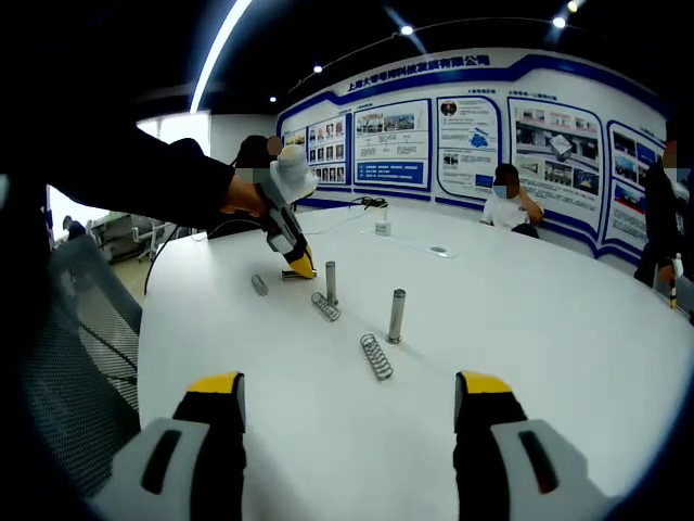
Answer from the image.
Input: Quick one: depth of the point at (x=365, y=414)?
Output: 147 mm
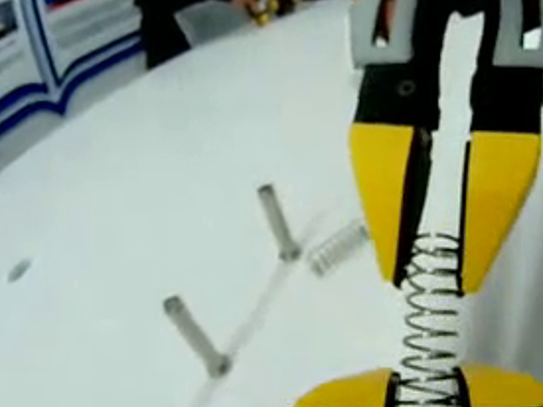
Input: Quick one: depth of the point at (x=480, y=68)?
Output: 108 mm
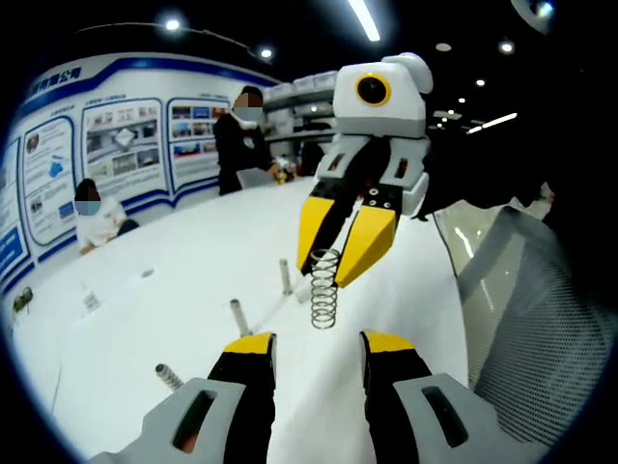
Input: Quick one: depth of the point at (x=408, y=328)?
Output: 219 mm
